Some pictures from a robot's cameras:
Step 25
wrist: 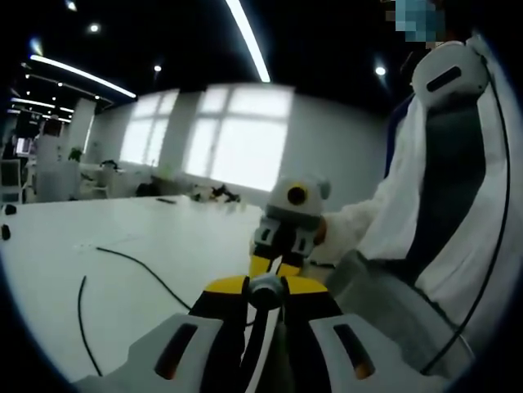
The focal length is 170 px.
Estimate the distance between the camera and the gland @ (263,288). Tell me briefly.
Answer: About 0.09 meters.
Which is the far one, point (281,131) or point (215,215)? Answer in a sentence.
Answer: The more distant is point (281,131).
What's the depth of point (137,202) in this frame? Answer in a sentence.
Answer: Point (137,202) sits about 1.00 meters away.
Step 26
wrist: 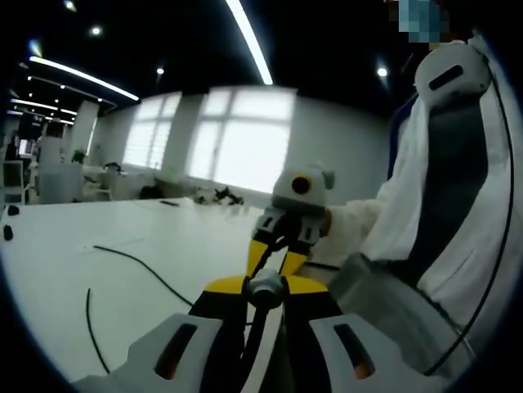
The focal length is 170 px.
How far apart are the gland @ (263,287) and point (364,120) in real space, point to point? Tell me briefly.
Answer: Around 2.91 meters, point to point.
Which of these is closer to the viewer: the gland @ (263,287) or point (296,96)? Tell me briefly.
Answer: The gland @ (263,287), by the look of it.
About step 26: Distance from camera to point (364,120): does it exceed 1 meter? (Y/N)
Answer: Y.
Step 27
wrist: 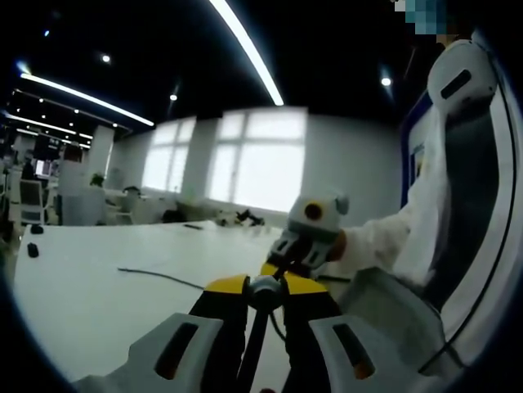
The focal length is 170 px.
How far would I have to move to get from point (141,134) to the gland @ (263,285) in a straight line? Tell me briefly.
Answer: Roughly 5.27 meters.
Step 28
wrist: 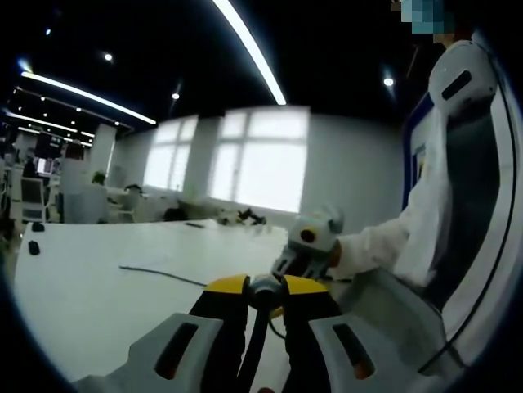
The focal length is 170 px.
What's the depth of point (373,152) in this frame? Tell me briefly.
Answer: Around 2.18 meters.
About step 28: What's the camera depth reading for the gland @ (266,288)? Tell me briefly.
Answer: 0.09 meters or so.
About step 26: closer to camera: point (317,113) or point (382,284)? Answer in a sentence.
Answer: Point (382,284) is closer to the camera.
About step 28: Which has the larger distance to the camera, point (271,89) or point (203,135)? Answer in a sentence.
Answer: It would be point (203,135).
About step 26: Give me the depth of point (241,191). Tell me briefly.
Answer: 2.59 meters, roughly.
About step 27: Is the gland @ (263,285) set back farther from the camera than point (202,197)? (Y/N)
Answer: N.
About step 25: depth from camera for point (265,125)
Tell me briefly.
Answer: Close to 2.46 meters.
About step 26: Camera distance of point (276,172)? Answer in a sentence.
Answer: Point (276,172) sits about 2.48 meters away.
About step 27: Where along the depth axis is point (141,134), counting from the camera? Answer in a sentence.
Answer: It's 3.68 meters away.
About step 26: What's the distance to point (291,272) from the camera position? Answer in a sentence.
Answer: Point (291,272) sits about 0.16 meters away.
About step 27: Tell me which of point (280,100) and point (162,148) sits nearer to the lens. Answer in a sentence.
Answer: That would be point (280,100).
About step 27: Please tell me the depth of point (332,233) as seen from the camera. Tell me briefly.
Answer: 0.23 meters from the camera.
